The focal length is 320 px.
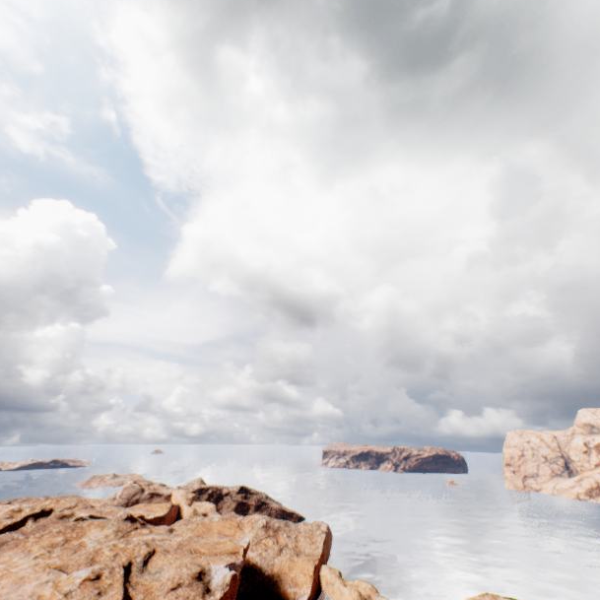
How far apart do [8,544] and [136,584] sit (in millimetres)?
23262

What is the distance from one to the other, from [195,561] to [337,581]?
2603cm

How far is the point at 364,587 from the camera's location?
49.0 meters

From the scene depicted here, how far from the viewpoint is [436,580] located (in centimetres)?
6001

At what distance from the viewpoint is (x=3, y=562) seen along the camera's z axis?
3824cm

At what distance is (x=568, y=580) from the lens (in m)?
61.7

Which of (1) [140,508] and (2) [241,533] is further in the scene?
(1) [140,508]

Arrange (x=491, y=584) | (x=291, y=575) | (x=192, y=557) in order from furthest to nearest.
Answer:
1. (x=491, y=584)
2. (x=291, y=575)
3. (x=192, y=557)

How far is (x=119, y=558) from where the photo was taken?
119 feet

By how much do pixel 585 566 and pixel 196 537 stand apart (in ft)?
274

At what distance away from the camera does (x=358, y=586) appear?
4907 centimetres

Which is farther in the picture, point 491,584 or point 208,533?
point 491,584

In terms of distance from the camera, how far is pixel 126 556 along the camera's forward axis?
37.3 m

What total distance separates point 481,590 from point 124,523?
6441 centimetres

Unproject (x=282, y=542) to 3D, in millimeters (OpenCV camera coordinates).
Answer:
(-3578, 48623, 61184)

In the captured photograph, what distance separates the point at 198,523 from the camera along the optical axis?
5114cm

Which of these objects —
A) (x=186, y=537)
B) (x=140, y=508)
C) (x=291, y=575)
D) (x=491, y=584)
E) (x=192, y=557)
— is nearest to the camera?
(x=192, y=557)

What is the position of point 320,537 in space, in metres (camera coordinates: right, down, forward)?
(3.95, 47.32, 60.86)

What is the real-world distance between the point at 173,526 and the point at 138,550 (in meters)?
22.1

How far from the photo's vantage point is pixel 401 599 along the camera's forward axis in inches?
2086

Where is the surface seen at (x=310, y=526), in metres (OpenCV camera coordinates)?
(2.21, 49.17, 66.22)

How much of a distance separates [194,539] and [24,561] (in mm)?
20769

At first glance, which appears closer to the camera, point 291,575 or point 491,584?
point 291,575
